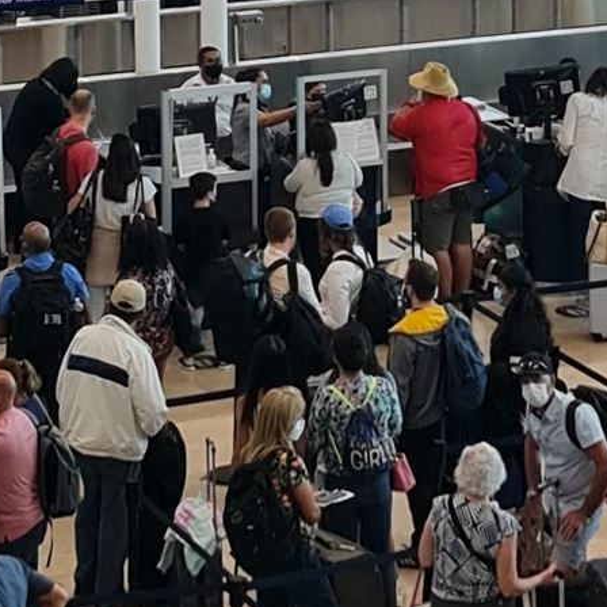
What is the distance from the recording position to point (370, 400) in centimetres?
966

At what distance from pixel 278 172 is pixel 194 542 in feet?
16.4

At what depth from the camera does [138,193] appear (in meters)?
13.0

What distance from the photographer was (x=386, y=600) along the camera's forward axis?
9.75m

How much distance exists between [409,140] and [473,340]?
3.43 metres

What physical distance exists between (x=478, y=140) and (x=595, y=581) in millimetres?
5245

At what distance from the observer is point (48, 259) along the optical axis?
11.4m

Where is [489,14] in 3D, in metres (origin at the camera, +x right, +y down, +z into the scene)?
(1.18, -1.83, 17.18)

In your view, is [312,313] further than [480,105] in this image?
No

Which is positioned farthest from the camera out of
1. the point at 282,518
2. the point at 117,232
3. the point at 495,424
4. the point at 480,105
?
the point at 480,105

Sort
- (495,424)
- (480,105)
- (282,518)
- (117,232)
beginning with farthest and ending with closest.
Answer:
1. (480,105)
2. (117,232)
3. (495,424)
4. (282,518)

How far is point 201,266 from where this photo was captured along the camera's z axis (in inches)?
524

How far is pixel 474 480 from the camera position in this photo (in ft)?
27.4

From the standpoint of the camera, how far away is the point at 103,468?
999 cm

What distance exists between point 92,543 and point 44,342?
1367 millimetres

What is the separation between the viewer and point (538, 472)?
9608 mm

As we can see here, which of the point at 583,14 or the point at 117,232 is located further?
the point at 583,14

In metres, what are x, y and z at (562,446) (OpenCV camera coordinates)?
(0.90, 0.49, 9.43)

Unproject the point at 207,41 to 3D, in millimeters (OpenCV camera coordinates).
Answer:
(-562, -1543, 16001)

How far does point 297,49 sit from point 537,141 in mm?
2553

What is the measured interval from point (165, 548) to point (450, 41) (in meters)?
7.30

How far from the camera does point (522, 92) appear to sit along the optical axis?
14.8 metres

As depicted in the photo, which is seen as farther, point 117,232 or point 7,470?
point 117,232
